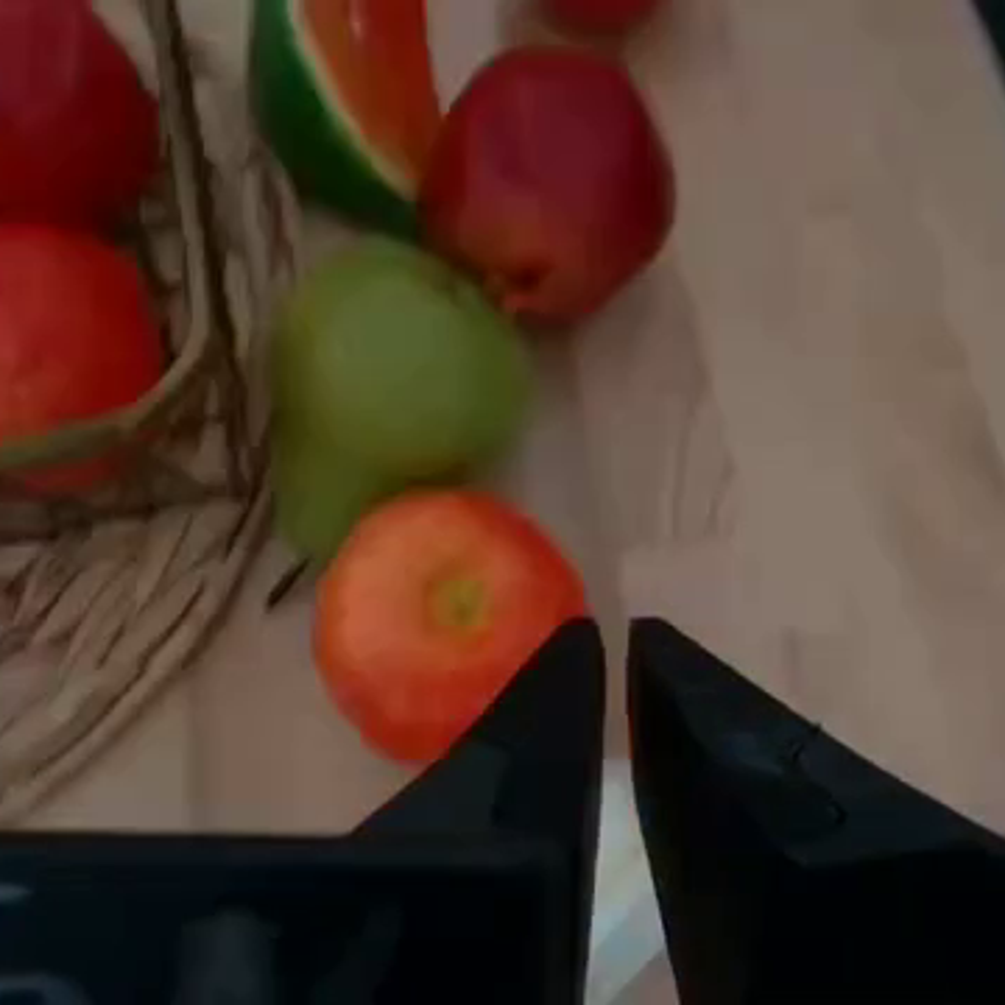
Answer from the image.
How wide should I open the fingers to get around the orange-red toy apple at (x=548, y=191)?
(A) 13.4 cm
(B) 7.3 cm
B
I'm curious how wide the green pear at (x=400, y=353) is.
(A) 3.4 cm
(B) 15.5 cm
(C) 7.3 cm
C
